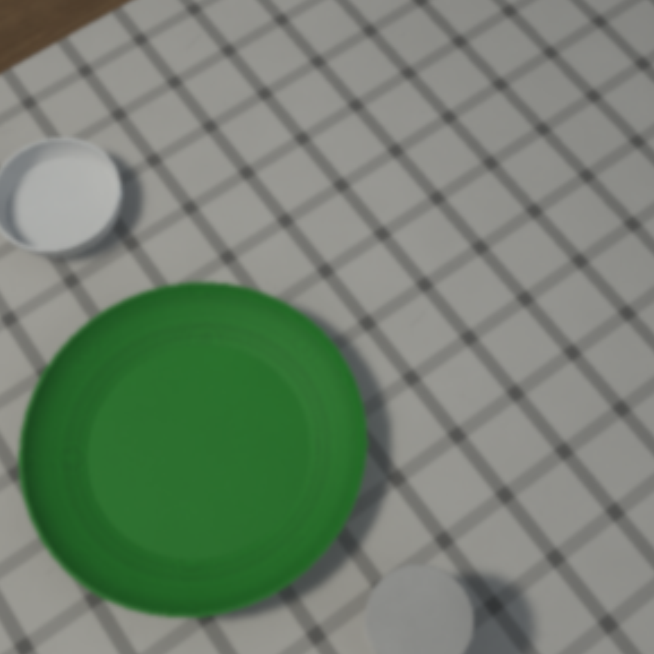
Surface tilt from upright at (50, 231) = 90 deg
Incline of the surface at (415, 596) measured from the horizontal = 0 deg
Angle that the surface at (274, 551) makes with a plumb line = 66 deg
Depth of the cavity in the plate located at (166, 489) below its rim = 1.8 cm
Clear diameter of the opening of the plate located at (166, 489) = 18.2 cm
